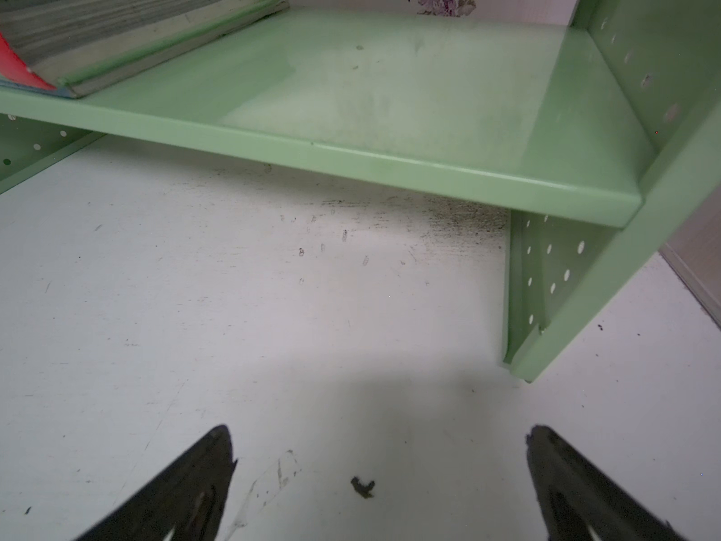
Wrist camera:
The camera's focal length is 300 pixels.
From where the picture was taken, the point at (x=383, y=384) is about 18 cm away.
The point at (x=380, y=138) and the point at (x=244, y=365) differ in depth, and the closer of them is the point at (x=380, y=138).
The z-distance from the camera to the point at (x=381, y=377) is 18 cm.
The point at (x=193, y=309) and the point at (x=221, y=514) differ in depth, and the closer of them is the point at (x=221, y=514).
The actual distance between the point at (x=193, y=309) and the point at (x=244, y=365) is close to 6 cm.
